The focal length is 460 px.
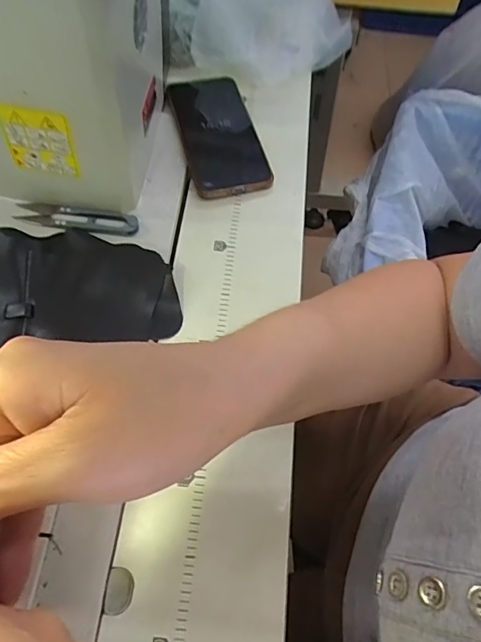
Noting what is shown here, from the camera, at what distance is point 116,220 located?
409mm

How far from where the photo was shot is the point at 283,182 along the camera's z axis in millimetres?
441

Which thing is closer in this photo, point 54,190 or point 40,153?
point 40,153

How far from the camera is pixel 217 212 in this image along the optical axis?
0.43m

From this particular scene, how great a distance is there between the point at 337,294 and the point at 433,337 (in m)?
0.07

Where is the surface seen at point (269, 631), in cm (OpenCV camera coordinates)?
(1.8, 19.1, 28.0)

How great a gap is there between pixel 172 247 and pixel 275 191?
0.379 feet

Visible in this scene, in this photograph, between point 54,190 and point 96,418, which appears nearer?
point 96,418

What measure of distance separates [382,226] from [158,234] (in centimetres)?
35.0

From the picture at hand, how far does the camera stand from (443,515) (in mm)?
205

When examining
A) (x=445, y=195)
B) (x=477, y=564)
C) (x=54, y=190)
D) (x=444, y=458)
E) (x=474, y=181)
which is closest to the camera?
(x=477, y=564)

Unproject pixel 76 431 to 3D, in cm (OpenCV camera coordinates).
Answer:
(-4.8, 3.3, 13.8)

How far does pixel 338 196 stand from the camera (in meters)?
1.23

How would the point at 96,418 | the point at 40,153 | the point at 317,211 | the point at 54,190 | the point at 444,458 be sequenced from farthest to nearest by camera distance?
the point at 317,211
the point at 54,190
the point at 40,153
the point at 444,458
the point at 96,418

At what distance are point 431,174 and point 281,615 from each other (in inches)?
25.92

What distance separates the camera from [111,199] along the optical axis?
0.40 metres

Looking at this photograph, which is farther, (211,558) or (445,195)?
(445,195)

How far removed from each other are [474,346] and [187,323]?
215 mm

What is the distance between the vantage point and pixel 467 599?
0.18 m

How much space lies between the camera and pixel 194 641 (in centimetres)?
27.8

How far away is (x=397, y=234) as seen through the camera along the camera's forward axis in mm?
625

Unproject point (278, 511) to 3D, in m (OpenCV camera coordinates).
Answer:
(0.026, 0.131, 0.313)

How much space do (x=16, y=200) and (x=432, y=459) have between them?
38.5cm
